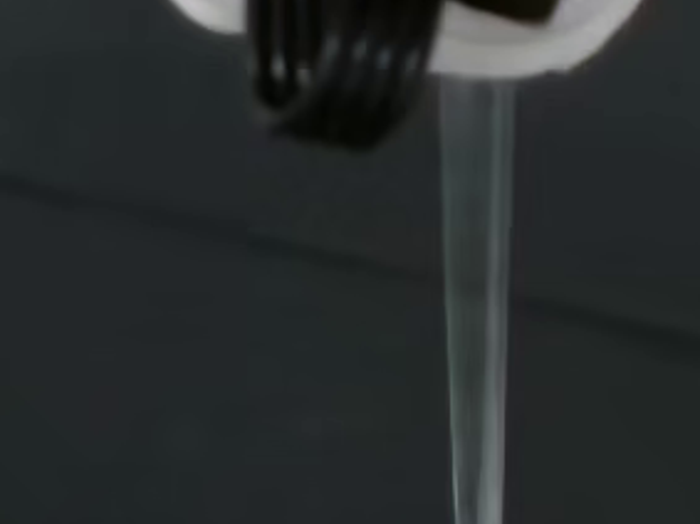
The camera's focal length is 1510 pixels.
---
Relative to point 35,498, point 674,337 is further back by 8.2 cm.
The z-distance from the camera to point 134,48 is 74.2 cm.
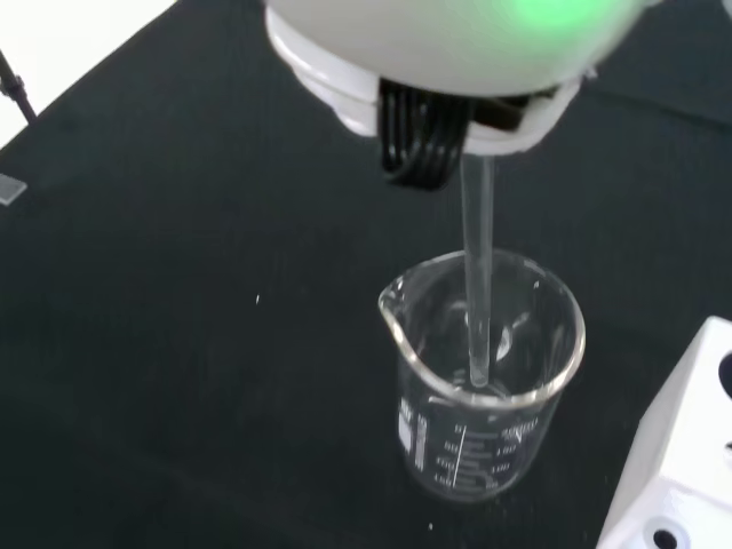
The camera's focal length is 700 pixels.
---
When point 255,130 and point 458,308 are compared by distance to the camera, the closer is point 458,308.
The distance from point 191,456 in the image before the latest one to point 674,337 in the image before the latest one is 19.6 cm.
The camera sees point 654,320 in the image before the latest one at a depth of 60.2 cm.
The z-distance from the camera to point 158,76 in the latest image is 50.5 cm.
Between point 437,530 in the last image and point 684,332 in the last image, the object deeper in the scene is point 684,332 in the last image.
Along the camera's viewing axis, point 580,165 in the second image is 43.4 cm out.
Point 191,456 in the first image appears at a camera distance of 53.2 cm.
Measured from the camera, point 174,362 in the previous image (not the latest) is 56.9 cm away.
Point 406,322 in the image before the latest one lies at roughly 59.5 cm from the camera.
